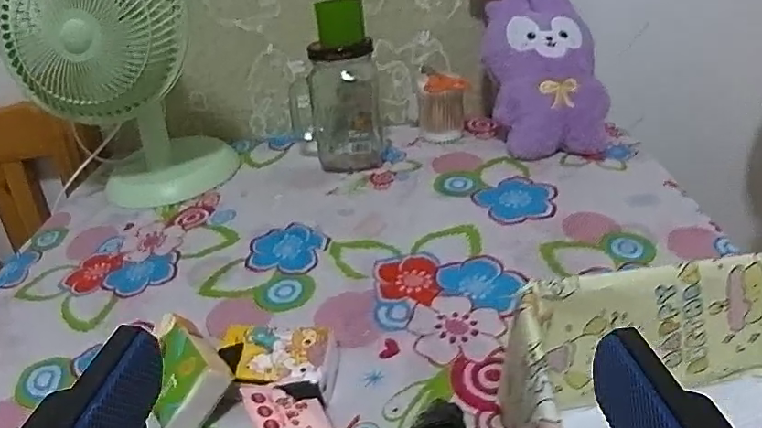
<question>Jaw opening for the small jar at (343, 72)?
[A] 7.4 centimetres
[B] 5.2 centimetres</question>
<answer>[A] 7.4 centimetres</answer>
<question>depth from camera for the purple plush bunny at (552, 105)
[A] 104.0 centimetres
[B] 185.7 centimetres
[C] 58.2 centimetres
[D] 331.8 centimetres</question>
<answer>[C] 58.2 centimetres</answer>
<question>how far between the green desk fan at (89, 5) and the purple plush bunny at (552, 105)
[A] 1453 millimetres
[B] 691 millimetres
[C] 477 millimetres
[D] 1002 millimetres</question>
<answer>[C] 477 millimetres</answer>
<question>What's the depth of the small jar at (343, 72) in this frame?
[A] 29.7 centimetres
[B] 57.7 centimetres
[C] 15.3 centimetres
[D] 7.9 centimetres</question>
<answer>[B] 57.7 centimetres</answer>
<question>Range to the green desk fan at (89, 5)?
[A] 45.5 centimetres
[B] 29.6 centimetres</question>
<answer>[A] 45.5 centimetres</answer>
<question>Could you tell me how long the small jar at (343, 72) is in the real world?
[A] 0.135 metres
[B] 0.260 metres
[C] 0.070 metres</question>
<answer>[A] 0.135 metres</answer>
